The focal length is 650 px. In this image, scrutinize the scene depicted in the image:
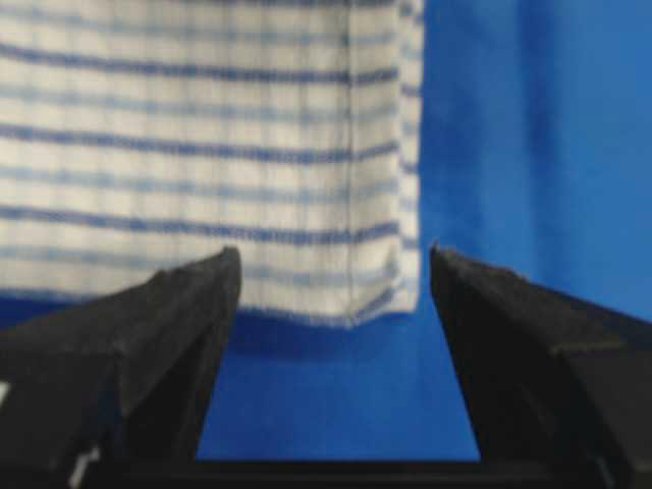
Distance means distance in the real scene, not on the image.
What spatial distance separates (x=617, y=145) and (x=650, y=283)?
0.050m

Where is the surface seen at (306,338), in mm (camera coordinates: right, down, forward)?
(-3, 32, 213)

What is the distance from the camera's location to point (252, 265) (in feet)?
0.701

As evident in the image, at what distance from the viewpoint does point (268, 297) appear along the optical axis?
210mm

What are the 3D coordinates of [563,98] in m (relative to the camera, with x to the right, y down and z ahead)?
(0.089, -0.051, 0.232)

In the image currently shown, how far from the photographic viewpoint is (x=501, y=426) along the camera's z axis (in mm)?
123

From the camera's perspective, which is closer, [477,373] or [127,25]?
[477,373]

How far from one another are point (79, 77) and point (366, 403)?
0.147 meters

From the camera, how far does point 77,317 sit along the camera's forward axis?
95 millimetres

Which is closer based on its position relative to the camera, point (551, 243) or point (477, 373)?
point (477, 373)

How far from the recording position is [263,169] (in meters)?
0.221

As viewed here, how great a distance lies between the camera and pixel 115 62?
225 millimetres

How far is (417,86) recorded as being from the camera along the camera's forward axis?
0.229 metres

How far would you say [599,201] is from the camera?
0.739ft

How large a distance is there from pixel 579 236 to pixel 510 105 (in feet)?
0.170

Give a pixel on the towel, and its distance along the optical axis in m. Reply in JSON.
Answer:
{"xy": [205, 153], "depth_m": 0.221}

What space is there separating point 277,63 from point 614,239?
5.20 inches
